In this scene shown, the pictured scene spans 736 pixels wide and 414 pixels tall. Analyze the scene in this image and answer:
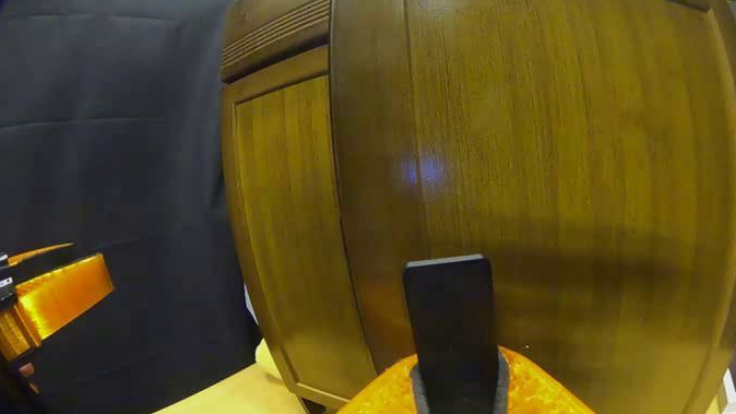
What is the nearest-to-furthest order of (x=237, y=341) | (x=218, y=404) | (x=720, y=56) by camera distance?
(x=720, y=56), (x=218, y=404), (x=237, y=341)

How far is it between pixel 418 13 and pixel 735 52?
0.215m

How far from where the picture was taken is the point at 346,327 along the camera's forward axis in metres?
0.373

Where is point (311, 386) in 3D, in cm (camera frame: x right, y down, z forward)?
(-10.2, 29.6, 45.9)

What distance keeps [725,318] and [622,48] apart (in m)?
0.247

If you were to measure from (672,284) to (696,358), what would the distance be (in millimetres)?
105

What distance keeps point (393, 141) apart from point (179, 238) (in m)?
1.186

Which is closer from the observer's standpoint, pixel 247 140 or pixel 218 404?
pixel 247 140

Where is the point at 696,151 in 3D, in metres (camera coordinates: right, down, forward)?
(0.193, -0.040, 0.139)

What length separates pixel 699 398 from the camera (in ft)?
0.552

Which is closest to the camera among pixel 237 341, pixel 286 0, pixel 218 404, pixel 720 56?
pixel 720 56

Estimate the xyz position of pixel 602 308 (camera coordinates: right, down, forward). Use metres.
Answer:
(0.143, 0.075, 0.175)

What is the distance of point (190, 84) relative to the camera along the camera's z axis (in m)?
1.118

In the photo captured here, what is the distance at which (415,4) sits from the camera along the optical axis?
0.505ft

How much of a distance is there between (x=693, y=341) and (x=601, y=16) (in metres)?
0.278

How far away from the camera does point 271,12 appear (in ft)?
1.218

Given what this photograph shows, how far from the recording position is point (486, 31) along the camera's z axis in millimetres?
154

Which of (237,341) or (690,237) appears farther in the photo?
(237,341)

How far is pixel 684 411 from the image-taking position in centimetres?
17.6

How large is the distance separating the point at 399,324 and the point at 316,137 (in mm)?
243

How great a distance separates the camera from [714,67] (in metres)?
0.120

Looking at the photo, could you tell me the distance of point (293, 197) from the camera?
1.238 ft
